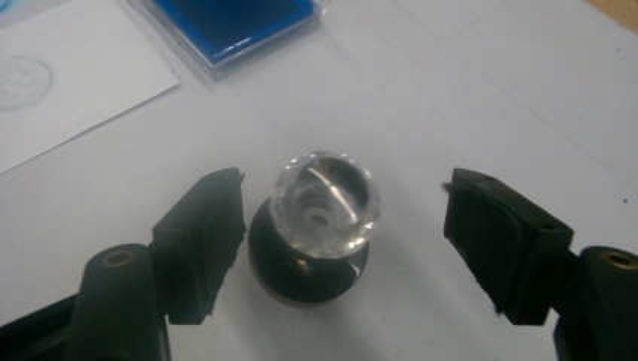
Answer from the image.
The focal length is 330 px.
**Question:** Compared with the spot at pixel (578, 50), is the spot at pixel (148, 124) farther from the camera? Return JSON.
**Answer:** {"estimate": false}

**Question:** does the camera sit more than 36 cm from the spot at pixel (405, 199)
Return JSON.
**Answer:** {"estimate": false}

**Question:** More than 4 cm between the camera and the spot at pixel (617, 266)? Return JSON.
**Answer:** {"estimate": true}

